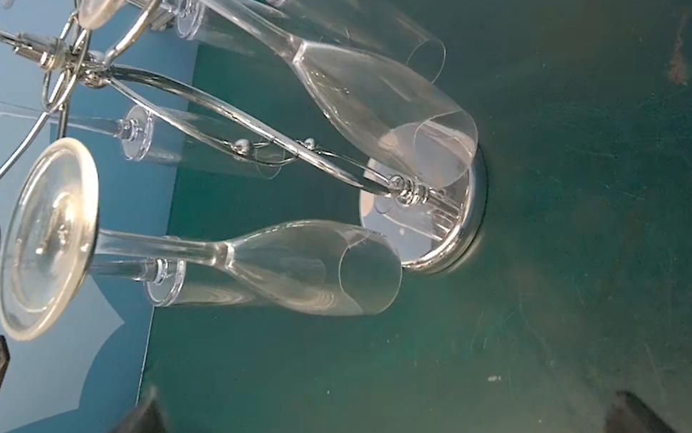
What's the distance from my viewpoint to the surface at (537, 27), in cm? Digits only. 41.0
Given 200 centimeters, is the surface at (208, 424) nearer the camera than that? yes
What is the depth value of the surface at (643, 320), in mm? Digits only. 325
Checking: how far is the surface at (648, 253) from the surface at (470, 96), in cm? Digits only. 20.4
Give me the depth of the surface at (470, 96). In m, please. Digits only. 0.452
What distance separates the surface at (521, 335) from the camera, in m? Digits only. 0.384
